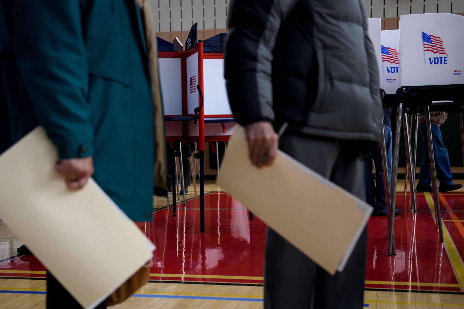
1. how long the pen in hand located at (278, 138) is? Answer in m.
0.15m
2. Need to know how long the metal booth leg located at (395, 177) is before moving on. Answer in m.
0.79m
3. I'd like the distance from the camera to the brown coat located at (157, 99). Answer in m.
2.02m
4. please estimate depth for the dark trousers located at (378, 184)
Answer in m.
4.86m
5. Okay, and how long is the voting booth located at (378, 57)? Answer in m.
1.26m
